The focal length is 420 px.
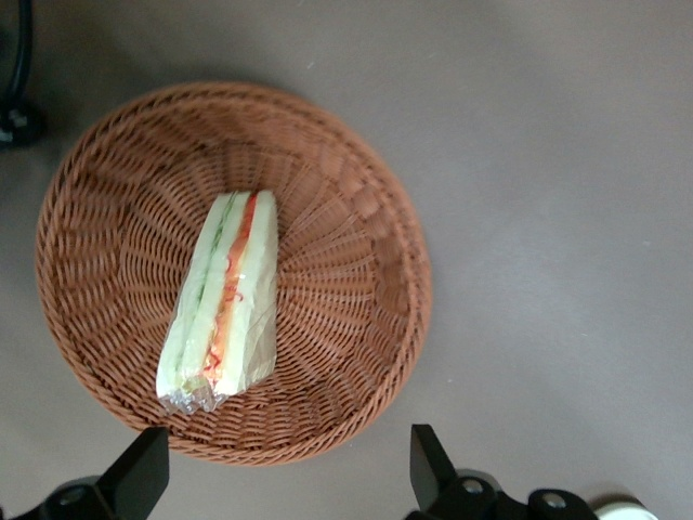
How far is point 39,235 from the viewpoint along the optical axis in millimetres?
303

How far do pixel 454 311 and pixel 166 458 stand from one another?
0.269m

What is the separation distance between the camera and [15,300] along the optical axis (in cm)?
37.6

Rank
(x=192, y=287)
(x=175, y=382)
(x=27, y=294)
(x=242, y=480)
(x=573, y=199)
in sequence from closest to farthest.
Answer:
1. (x=175, y=382)
2. (x=192, y=287)
3. (x=573, y=199)
4. (x=27, y=294)
5. (x=242, y=480)

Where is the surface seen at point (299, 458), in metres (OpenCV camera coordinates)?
(-0.040, 0.156, 0.337)

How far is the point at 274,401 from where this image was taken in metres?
0.373

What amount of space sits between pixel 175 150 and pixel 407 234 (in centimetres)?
18.4

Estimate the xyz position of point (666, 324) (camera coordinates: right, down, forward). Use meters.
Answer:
(0.268, 0.050, 0.353)

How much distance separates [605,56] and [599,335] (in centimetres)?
22.1

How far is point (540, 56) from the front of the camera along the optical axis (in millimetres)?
307

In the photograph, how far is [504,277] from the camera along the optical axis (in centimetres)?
35.0

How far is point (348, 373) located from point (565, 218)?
21.8 cm

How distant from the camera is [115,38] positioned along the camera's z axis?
0.317 m

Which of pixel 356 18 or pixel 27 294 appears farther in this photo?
pixel 27 294

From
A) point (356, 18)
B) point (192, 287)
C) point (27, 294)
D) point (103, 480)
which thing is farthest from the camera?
point (27, 294)

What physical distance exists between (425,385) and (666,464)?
0.237 meters

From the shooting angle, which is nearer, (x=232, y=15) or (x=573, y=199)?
(x=232, y=15)

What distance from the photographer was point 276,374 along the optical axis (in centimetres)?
36.6

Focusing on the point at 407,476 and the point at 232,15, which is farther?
the point at 407,476

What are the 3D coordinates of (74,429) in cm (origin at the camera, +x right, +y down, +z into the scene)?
(-26.9, 16.1, 40.8)

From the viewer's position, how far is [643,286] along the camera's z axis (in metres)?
0.346

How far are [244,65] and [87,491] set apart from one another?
11.83 inches

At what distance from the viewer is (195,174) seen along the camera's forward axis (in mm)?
326
